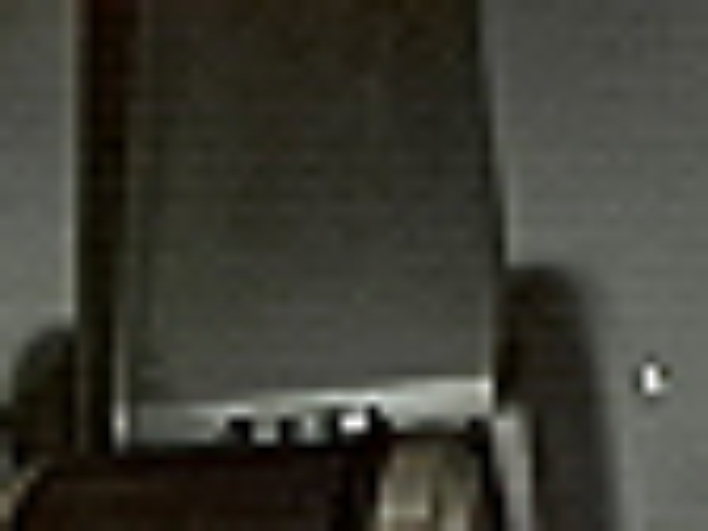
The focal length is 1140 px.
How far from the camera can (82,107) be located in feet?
1.708

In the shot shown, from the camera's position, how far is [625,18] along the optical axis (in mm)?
422

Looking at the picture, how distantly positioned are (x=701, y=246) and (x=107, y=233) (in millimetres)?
261

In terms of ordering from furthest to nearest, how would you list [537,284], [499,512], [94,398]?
[94,398], [537,284], [499,512]

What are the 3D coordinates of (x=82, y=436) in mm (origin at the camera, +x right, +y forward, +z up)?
(-113, 484, -71)

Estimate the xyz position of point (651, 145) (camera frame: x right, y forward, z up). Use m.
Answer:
(0.108, 0.411, 0.044)

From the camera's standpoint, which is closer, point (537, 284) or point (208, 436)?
point (537, 284)

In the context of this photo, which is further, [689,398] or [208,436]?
[208,436]

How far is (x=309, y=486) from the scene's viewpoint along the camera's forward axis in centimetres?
34.7

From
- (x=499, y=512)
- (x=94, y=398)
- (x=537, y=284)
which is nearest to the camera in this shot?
(x=499, y=512)

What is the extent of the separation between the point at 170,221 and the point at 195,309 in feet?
0.141

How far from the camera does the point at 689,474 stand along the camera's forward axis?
15.06 inches

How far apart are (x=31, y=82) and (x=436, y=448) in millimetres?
287

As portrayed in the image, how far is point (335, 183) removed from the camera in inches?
19.15

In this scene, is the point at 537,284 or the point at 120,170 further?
the point at 120,170

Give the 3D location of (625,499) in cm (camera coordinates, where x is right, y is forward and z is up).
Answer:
(9.2, 38.3, -7.9)

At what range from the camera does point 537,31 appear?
1.424ft

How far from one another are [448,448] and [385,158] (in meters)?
0.163

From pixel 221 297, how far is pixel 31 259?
86mm

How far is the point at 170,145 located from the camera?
0.525m

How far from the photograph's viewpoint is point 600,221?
41.2 centimetres

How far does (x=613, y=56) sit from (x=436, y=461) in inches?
6.81

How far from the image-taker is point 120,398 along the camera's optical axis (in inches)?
19.91
